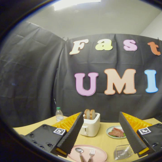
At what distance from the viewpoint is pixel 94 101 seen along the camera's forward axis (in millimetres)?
792

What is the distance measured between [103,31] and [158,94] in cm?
180.2

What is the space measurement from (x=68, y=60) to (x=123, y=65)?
779 mm

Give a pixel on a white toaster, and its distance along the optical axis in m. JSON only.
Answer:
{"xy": [91, 126], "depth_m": 0.373}

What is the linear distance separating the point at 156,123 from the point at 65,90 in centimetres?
118.9

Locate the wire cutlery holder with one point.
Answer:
[123,151]

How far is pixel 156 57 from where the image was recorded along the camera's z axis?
0.557 m

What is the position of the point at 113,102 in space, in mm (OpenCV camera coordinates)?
(334, 266, 708)

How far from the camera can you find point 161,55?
51.3 centimetres

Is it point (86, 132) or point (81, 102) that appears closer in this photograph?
point (86, 132)

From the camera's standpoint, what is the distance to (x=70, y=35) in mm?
1582

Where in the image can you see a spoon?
(79, 151)

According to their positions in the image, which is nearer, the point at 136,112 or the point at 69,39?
the point at 136,112

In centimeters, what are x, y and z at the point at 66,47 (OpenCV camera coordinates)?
(-30.6, -67.8, 119.0)

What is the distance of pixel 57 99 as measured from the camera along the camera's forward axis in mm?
978

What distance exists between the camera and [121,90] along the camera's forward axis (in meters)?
0.695

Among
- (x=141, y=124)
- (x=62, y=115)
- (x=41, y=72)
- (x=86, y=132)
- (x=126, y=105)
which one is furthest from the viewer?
(x=41, y=72)

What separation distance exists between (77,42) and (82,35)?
0.560 m

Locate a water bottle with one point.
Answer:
(59,114)

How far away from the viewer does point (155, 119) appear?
15.13 inches

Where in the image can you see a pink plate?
(97, 153)

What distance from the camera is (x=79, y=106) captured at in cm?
85.2
